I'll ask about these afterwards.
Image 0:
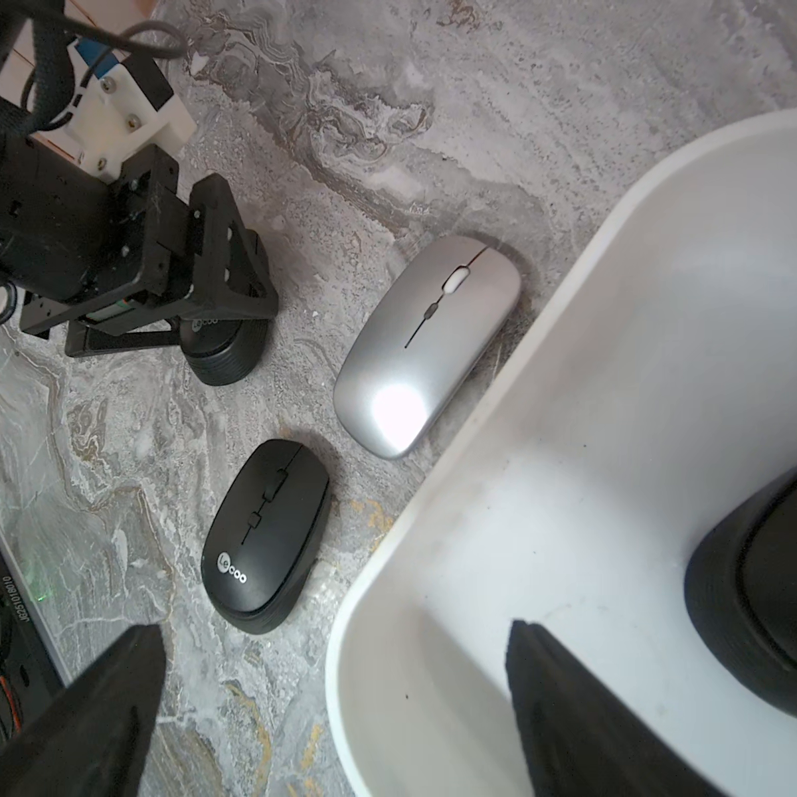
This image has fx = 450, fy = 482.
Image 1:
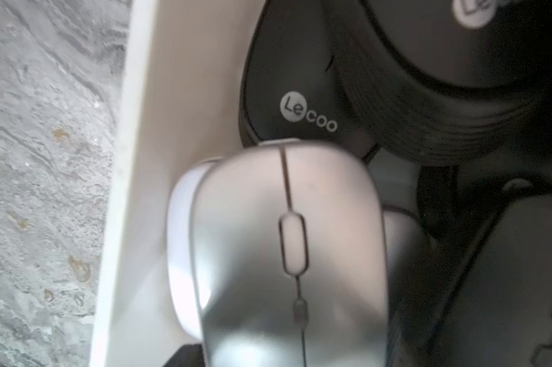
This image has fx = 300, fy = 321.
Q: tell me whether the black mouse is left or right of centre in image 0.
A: Left
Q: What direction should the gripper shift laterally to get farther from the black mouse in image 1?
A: Left
